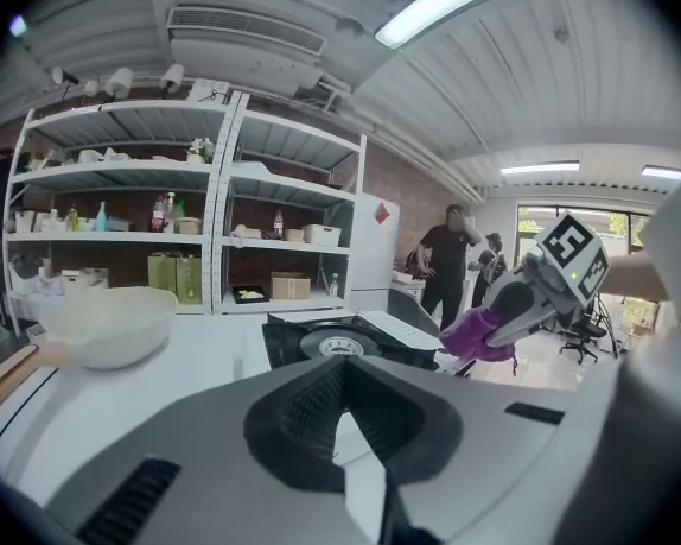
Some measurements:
| depth separation the surface at [290, 368] to the surface at [348, 202] (centimetres) | 139 |
| depth separation the surface at [324, 175] to the surface at [472, 153] (centimetres) | 29 |
| depth separation the surface at [441, 273] to the surface at [444, 194] (centimetres) | 134 |
| the surface at [311, 291] camera range (centimetres) | 160 |
| 3D dist the surface at [290, 368] to the surface at [472, 153] (centimetres) | 351 |
